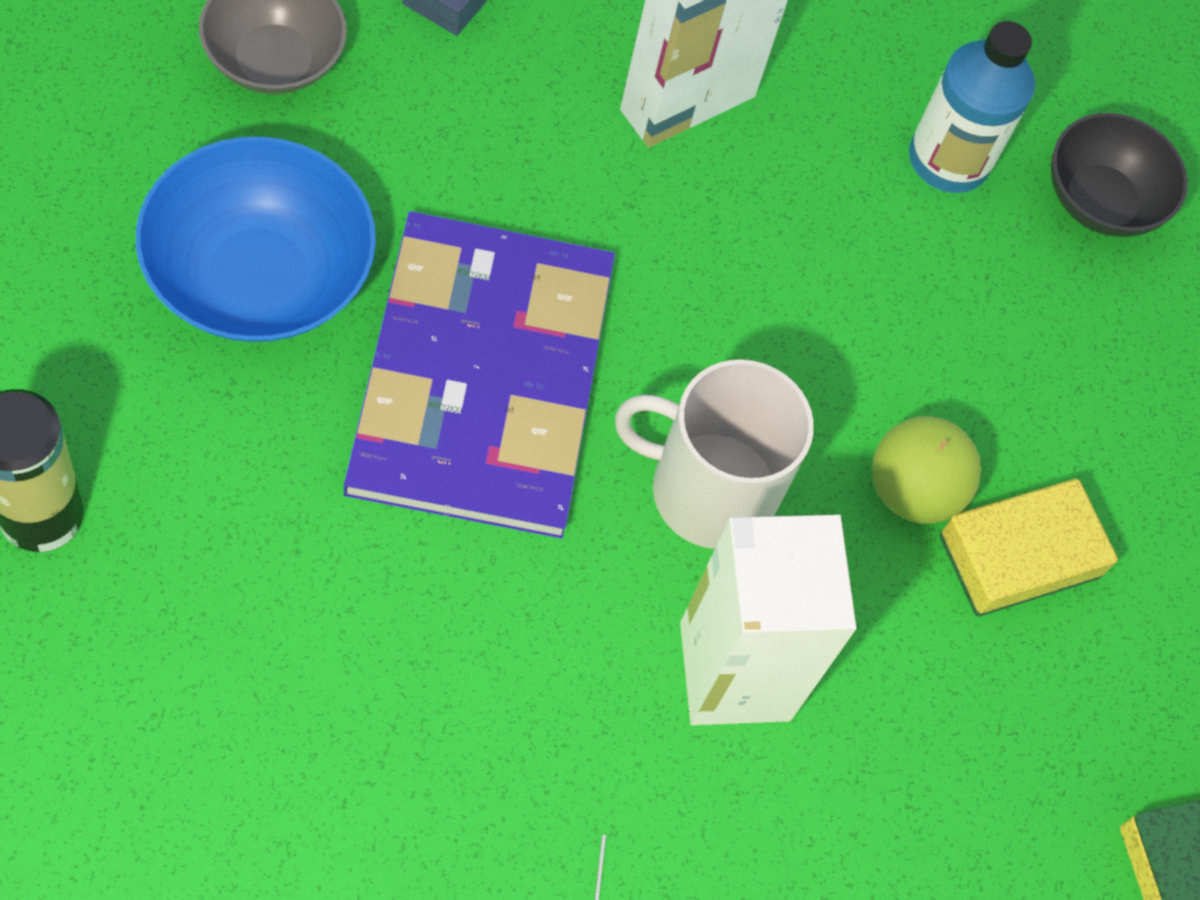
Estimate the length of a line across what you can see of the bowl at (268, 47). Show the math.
True span ≈ 9.9 cm
Endpoints: (203, 47), (342, 47)
Span in the image = 342 - 203 = 139 px
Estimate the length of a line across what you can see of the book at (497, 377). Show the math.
True span ≈ 14.7 cm
Endpoints: (375, 353), (588, 395)
Span in the image = √((588 - 375)² + (395 - 353)²) = 217 px
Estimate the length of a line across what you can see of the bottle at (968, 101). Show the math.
True span ≈ 6.2 cm
Endpoints: (937, 86), (1016, 125)
Span in the image = √((1016 - 937)² + (125 - 86)²) = 88 px
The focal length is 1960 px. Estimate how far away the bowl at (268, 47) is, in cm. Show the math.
Distance from the camera = focal length × true span / span in the image = 1960 × 9.9 / 139 = 139.6 cm
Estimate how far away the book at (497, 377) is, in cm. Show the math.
Distance from the camera = focal length × true span / span in the image = 1960 × 14.7 / 217 = 132.8 cm
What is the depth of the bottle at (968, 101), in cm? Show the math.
Distance from the camera = focal length × true span / span in the image = 1960 × 6.2 / 88 = 138.1 cm
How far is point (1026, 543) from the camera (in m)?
1.309
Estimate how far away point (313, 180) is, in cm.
136.2
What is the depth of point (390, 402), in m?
1.312
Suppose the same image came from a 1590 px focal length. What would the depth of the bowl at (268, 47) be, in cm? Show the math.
Distance from the camera = focal length × true span / span in the image = 1590 × 9.9 / 139 = 113.2 cm
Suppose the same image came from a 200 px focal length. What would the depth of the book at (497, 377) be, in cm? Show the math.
Distance from the camera = focal length × true span / span in the image = 200 × 14.7 / 217 = 13.5 cm
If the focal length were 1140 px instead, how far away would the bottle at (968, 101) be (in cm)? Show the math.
Distance from the camera = focal length × true span / span in the image = 1140 × 6.2 / 88 = 80.3 cm
